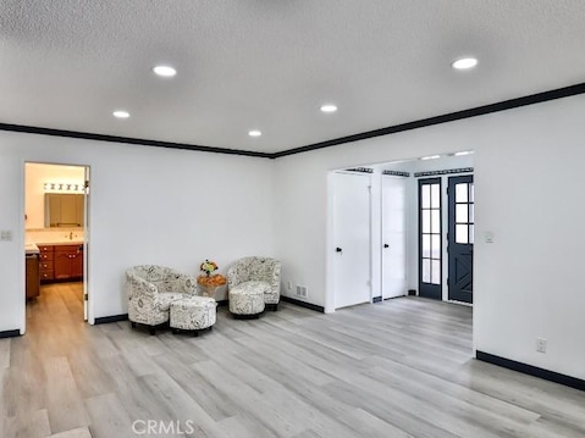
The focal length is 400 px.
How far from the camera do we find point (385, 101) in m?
3.76

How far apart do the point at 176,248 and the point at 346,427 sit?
388cm

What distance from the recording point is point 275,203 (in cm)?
693

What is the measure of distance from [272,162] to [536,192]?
427cm

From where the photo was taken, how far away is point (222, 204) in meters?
6.38

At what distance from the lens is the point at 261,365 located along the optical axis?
3880 mm

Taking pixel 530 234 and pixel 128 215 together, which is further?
pixel 128 215

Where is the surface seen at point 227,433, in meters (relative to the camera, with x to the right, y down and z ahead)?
(-0.43, 1.43, 2.68)

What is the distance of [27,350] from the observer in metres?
4.26

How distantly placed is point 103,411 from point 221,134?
136 inches

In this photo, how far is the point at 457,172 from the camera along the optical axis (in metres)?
6.61

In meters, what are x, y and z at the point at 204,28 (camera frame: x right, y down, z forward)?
(-0.50, -1.09, 2.30)

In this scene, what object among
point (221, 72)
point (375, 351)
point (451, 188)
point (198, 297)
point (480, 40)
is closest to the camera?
point (480, 40)

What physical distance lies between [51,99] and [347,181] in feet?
13.1

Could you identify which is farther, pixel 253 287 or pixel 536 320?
pixel 253 287

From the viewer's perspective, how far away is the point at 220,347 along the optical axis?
173 inches

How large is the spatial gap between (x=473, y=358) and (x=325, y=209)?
2.78 metres

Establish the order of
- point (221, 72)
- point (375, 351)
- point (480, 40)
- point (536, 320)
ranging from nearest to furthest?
point (480, 40) < point (221, 72) < point (536, 320) < point (375, 351)

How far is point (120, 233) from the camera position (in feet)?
17.7

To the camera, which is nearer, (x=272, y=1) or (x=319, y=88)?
(x=272, y=1)

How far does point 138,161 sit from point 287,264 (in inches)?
110

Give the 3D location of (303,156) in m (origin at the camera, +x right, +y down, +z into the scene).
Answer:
(0.17, -0.98, 6.32)

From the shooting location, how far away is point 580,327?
3294 millimetres
